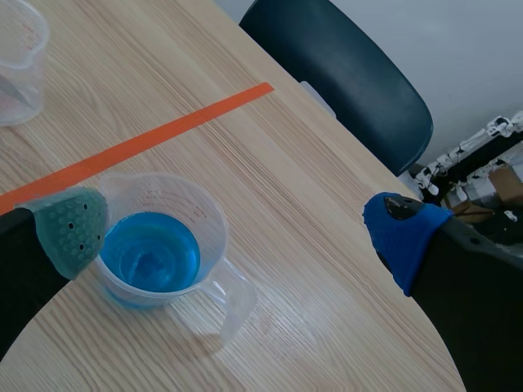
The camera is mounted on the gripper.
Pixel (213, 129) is 0.00 m above the tabletop.
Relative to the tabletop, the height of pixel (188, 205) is 0.06 m.
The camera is 0.29 m above the tabletop.
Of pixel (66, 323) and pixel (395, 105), pixel (66, 323) is lower.
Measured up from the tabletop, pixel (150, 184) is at 0.08 m.
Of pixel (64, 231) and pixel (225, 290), pixel (64, 231) is higher.
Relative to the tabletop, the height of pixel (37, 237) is 0.20 m.
